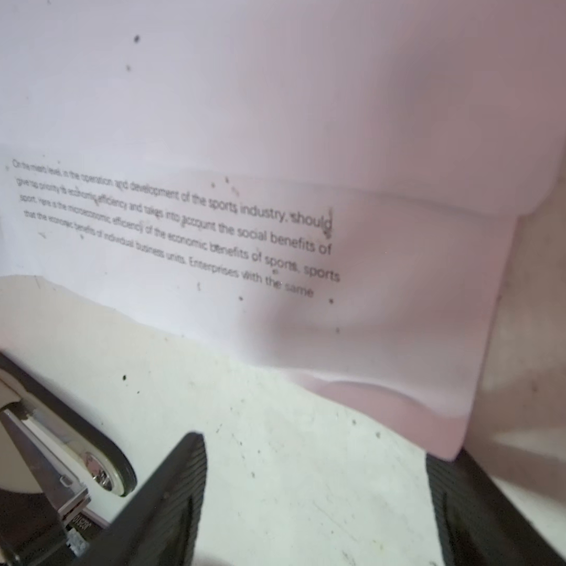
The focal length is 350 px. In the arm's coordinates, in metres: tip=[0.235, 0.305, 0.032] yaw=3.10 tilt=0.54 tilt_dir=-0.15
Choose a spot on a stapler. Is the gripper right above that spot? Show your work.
Stapler: pixel (13, 420)
Going straight down, the gripper lands at: (340, 401)
Gap right in the image ≈ -0.234 m
Gap up in the image ≈ -0.115 m
Image right, in the arm's axes = (cos(yaw), sin(yaw)) = (cos(3.10), sin(3.10)) = (-0.999, 0.042)
Image up, in the arm's axes = (-sin(yaw), cos(yaw)) = (-0.042, -0.999)
Move = gap right * image right + gap up * image up = -0.234 * (-0.999, 0.042) + (-0.115) * (-0.042, -0.999) = (0.239, 0.105) m
Target = tip + move = (0.235, 0.305) + (0.239, 0.105) = (0.474, 0.410) m
Length of the move = sqrt(0.239^2 + 0.105^2) = 0.261 m
Lined up (within 0.02 m)? 0.261 >= 0.02, so no
